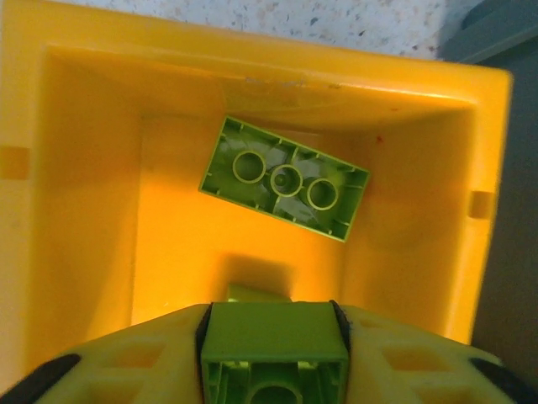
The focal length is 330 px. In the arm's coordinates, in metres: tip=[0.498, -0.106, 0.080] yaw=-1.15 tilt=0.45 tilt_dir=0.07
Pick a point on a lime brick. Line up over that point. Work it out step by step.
Lime brick: at (272, 331)
Where the gripper would land: (273, 321)
Error right in the picture ≈ -0.002 m
Error up in the picture ≈ 0.004 m
Picture right, in the arm's axes = (cos(yaw), sin(yaw)) = (cos(-1.15), sin(-1.15)) = (0.408, -0.913)
Picture up, in the arm's axes = (-sin(yaw), cos(yaw)) = (0.913, 0.408)
Move = error right × picture right + error up × picture up = -0.002 × (0.408, -0.913) + 0.004 × (0.913, 0.408) = (0.003, 0.003) m
New position = tip + move = (0.498, -0.106) + (0.003, 0.003) = (0.501, -0.103) m
Distance to move = √(0.003² + 0.003²) = 0.004 m
Lined up before moving (within 0.02 m)? 0.004 < 0.02, so yes
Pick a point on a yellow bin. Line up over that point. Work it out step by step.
Yellow bin: at (84, 210)
Where the gripper would land: (273, 321)
Error right in the picture ≈ -0.053 m
Error up in the picture ≈ 0.031 m
Picture right, in the arm's axes = (cos(yaw), sin(yaw)) = (cos(-1.15), sin(-1.15)) = (0.408, -0.913)
Picture up, in the arm's axes = (-sin(yaw), cos(yaw)) = (0.913, 0.408)
Move = error right × picture right + error up × picture up = -0.053 × (0.408, -0.913) + 0.031 × (0.913, 0.408) = (0.007, 0.061) m
New position = tip + move = (0.498, -0.106) + (0.007, 0.061) = (0.505, -0.045) m
Distance to move = √(0.007² + 0.061²) = 0.061 m
Lined up before moving (within 0.02 m)? 0.061 ≥ 0.02, so no
